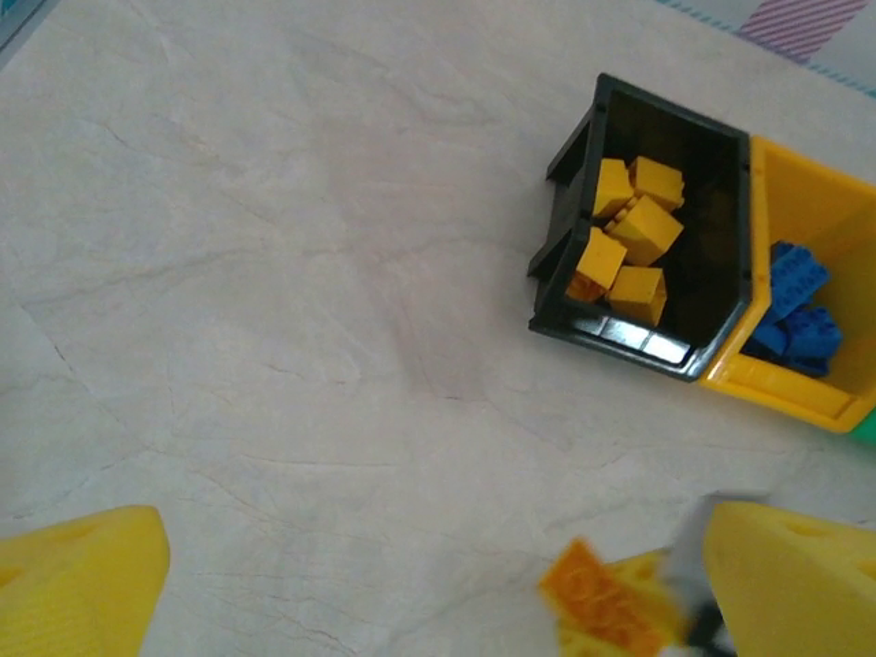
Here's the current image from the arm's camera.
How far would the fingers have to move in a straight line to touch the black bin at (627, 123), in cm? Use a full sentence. The Euclidean distance from the gripper fingertips to the black bin at (627, 123) is 37.6 cm.
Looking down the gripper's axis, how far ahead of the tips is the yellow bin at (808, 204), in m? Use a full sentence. Depth-wise, along the approach, the yellow bin at (808, 204) lies in front of the fingers by 0.340 m.
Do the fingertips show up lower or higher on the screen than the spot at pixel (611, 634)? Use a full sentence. The fingertips are higher in the image.
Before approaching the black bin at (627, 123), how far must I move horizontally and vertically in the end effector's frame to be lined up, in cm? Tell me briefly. It's 14.3 cm right and 3.7 cm up.
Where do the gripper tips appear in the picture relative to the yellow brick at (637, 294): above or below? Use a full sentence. The gripper tips appear below the yellow brick at (637, 294) in the picture.
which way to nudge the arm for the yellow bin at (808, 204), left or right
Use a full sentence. Aligning the TCP with the yellow bin at (808, 204) requires a shift to the right.
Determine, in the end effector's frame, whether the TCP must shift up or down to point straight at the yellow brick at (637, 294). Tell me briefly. It's down in the gripper's frame.
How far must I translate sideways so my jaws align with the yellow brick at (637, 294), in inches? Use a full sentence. The sideways correction needed to align the end effector with the yellow brick at (637, 294) is 5.6 in right.
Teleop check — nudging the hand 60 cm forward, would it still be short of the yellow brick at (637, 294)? no
